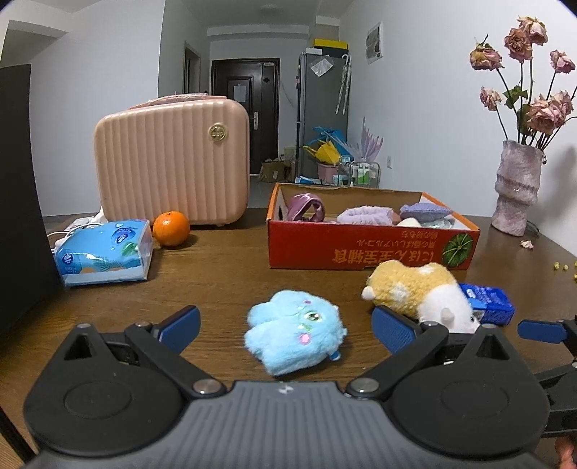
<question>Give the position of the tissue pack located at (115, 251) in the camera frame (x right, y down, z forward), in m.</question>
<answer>-0.224, 0.013, 0.300</answer>
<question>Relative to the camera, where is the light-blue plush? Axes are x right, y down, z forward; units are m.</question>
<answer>0.009, 0.073, 0.214</answer>
